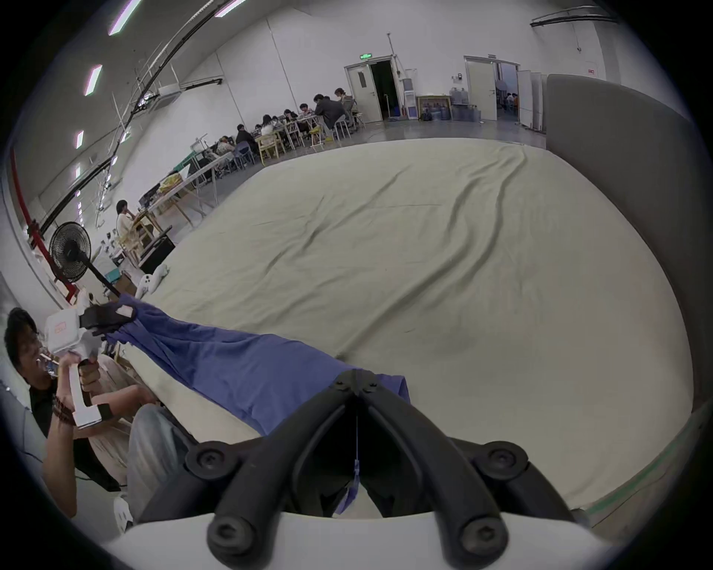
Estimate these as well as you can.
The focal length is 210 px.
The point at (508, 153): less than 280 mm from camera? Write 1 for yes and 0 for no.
0
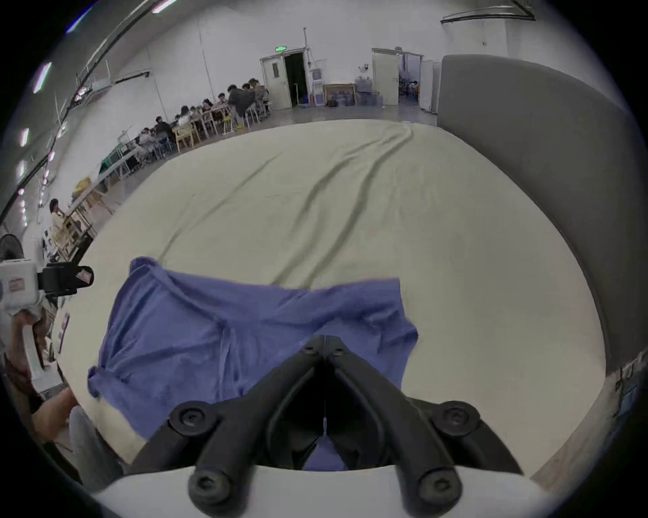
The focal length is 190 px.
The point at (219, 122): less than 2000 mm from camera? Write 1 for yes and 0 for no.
0
